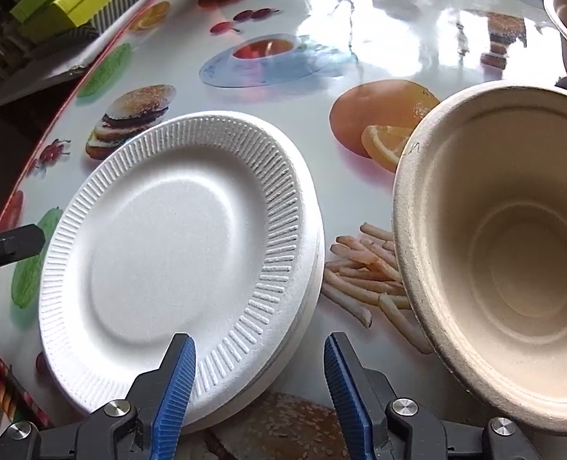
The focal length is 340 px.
proximity winner the surface at [81, 63] vs the surface at [155, 154]:
surface at [155, 154]
estimated depth of the surface at [38, 407] (millimeters):
170
the surface at [267, 405]-the surface at [468, 46] closer to camera:
surface at [267, 405]
est. distance the surface at [267, 405] to the surface at [468, 46] (millimeters):
250
the surface at [198, 230] camera distance (millimeters):
164
3D dist the surface at [198, 230] to the surface at [229, 88] (millimeters):
127
depth to the surface at [229, 88] (millimeters):
236
